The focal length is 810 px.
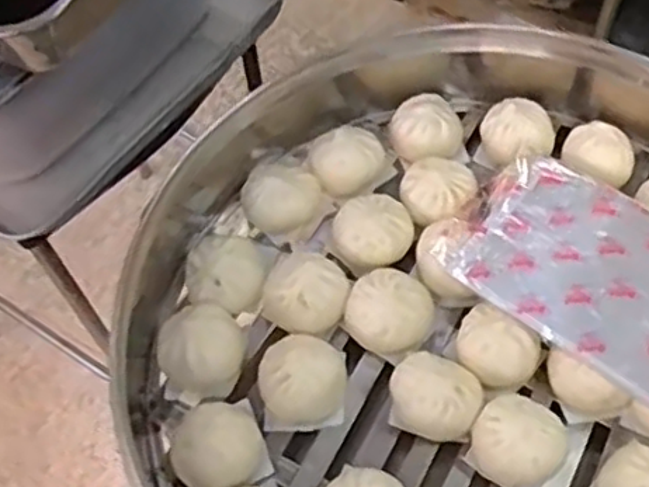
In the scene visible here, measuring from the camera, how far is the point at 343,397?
24.87 inches

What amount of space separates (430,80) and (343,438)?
38.4 centimetres

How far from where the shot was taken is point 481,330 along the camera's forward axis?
2.024 ft

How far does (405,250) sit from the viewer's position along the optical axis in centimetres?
68.3

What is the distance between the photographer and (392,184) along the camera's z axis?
750 mm

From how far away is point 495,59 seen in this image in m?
0.805

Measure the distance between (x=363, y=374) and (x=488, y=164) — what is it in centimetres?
23.8

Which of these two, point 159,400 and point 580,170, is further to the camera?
point 580,170

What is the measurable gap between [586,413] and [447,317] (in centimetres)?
13.4

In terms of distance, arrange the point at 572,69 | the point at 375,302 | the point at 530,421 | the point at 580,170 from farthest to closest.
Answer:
1. the point at 572,69
2. the point at 580,170
3. the point at 375,302
4. the point at 530,421

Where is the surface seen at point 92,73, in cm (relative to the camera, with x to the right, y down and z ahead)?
(-24.6, -18.1, 88.6)

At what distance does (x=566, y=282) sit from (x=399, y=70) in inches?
11.60

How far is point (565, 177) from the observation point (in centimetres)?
68.0

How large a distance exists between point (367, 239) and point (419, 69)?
0.235 metres

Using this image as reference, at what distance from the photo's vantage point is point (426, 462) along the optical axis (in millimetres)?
610

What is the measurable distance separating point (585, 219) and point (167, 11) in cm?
54.2

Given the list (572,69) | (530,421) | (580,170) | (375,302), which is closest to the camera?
(530,421)

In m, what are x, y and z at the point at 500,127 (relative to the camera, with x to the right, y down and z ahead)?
(0.162, -0.106, 0.733)

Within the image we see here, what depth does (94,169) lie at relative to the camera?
904 mm

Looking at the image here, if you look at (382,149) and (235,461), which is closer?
(235,461)

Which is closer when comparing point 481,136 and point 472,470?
point 472,470

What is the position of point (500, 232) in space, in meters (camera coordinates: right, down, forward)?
(0.143, -0.009, 0.647)

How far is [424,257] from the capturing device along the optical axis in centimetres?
66.4
